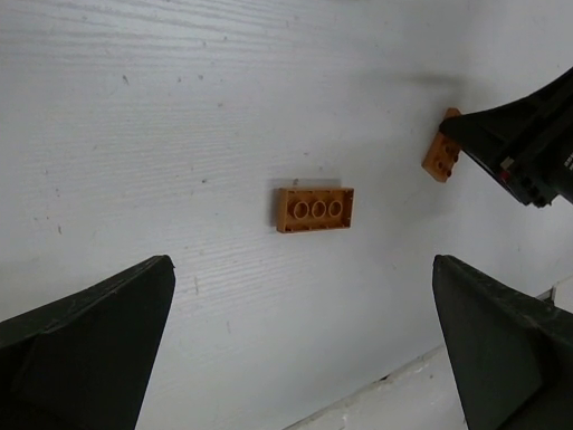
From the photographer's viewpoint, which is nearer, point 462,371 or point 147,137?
point 462,371

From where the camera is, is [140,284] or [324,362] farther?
[324,362]

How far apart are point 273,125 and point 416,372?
0.309 meters

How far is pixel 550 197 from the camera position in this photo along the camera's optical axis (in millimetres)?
348

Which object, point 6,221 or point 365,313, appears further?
point 365,313

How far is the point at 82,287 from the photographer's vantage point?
253 mm

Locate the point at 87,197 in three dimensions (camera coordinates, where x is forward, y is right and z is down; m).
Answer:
(0.245, -0.108, -0.010)

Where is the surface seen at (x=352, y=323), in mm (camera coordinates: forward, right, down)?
(385, 59, 96)

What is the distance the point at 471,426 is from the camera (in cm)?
11.1

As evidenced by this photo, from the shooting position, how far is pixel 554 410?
0.071m

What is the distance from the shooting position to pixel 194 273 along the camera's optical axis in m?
0.290

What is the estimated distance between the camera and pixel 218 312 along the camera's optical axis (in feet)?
1.004

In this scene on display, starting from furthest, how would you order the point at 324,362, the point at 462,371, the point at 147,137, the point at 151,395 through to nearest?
1. the point at 324,362
2. the point at 151,395
3. the point at 147,137
4. the point at 462,371

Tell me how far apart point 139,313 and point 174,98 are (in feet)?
0.547

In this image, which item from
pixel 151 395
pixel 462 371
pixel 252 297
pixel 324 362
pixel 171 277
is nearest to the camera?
pixel 462 371

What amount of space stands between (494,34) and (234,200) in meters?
0.322

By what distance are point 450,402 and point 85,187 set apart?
0.466 metres

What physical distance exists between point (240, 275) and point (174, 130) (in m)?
0.109

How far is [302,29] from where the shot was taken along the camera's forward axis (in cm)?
29.9

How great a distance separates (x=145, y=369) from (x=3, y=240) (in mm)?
143

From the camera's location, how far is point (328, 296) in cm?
36.2

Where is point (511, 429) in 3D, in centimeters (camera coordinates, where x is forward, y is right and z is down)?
(8.8, 4.7, 4.5)

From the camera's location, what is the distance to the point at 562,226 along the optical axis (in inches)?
23.51
